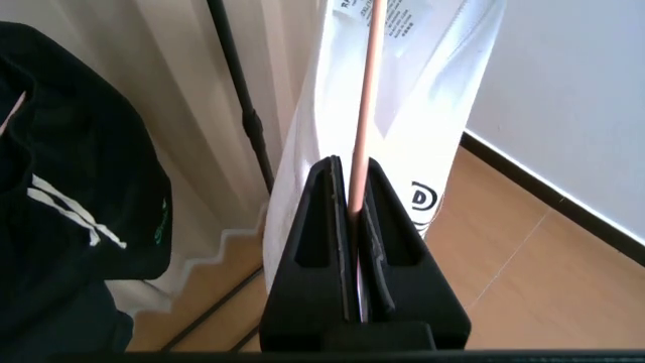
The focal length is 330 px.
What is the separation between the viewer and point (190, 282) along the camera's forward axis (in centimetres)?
128.9

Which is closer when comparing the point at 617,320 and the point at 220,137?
the point at 220,137

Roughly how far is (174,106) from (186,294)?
2.594ft

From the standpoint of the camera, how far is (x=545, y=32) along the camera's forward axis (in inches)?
41.10

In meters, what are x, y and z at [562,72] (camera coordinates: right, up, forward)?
(0.797, 0.356, 1.075)

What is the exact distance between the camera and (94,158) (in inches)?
20.74

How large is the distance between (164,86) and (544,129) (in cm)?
130.3

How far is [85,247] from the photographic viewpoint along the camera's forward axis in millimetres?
462

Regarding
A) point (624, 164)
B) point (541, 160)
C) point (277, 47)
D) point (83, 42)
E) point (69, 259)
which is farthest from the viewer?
point (541, 160)

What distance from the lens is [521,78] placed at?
3.925 feet

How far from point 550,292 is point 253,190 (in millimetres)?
1167

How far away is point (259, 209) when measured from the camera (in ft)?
4.440

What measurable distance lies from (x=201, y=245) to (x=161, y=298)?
0.220 metres

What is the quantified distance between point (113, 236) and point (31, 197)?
162mm

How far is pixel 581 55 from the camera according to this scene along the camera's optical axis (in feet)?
3.311

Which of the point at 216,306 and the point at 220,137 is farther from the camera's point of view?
the point at 216,306

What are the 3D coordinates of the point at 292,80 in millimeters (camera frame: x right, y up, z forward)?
(-81, 311, 1022)

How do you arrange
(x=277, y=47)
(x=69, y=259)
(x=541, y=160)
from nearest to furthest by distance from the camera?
(x=69, y=259), (x=277, y=47), (x=541, y=160)

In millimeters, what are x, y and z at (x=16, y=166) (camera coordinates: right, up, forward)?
(-354, 16, 386)

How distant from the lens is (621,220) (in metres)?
1.222

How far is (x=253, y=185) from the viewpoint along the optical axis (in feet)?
4.085

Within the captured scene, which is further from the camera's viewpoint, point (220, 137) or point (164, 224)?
point (220, 137)

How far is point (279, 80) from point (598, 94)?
996 mm
